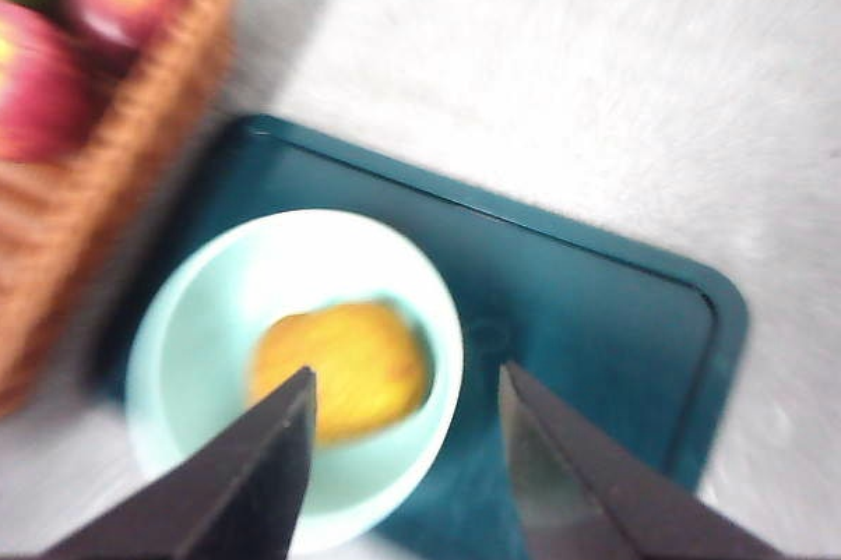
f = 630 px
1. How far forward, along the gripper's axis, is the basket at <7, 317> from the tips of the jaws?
Estimated 11.8 cm.
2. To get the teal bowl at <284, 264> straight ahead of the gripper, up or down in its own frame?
You'd move down.
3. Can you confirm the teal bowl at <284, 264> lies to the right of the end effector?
No.
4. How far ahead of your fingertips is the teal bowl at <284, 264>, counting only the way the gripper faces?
The teal bowl at <284, 264> is 14.1 cm ahead.
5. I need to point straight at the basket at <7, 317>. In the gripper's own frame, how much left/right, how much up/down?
The gripper should go 15.8 cm to the left and 4.9 cm down.
